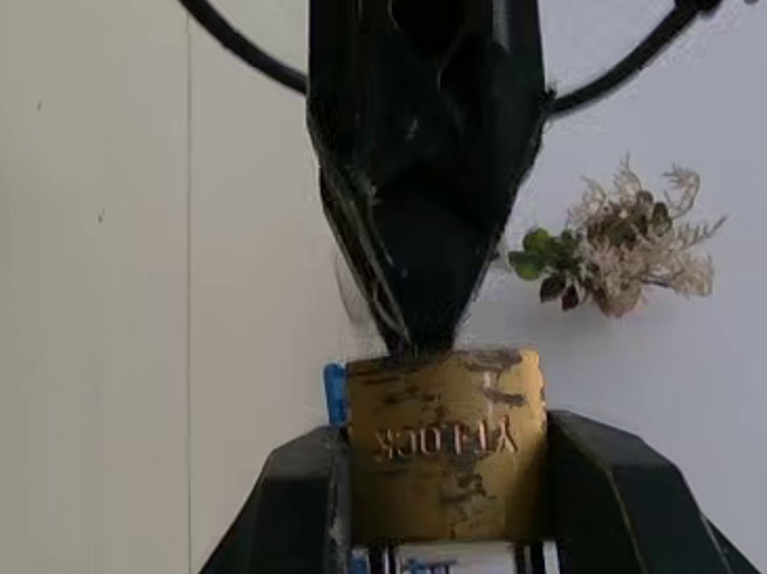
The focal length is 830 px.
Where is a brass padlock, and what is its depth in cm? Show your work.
Pixel: (447, 430)
Opposite edges: (351, 450), (544, 444)
Apparent size = sqrt((544 - 351)**2 + (450 - 444)**2) = 193 px
Actual size ~ 2.3 cm
Distance = focal length * actual size / apparent size = 830 * 2.3 / 193 = 9.9 cm
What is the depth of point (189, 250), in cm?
38.4
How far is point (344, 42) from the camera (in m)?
0.096
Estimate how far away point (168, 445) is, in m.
0.330
